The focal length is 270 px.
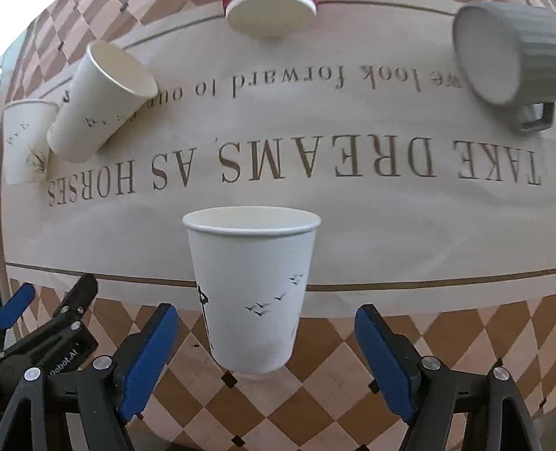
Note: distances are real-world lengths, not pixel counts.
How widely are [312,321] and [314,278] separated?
33mm

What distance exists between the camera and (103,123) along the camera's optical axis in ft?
0.529

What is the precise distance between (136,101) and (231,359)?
186 mm

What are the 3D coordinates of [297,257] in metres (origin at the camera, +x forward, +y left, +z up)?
(0.127, -0.009, -0.015)

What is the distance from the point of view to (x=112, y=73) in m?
0.148

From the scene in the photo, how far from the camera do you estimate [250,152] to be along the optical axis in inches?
7.26

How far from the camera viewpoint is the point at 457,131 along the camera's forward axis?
6.21 inches

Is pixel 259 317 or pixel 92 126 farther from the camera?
pixel 92 126

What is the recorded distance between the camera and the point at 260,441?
198mm

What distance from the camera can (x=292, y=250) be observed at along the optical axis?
12.3 centimetres

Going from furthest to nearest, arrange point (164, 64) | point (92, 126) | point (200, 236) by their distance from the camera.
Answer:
1. point (164, 64)
2. point (92, 126)
3. point (200, 236)

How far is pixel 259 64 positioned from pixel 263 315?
17.5cm

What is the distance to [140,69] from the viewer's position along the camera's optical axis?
18.3 cm

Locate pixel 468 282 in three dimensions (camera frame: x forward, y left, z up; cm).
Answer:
(16.3, -14.5, -4.1)

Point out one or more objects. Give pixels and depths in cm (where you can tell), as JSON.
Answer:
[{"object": "grey mug", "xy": [522, 57]}, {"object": "white paper cup", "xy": [253, 289], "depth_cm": 12.1}]

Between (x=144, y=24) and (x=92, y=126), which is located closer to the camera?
(x=92, y=126)

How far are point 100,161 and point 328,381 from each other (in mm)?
277

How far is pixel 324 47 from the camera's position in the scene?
17.0 centimetres
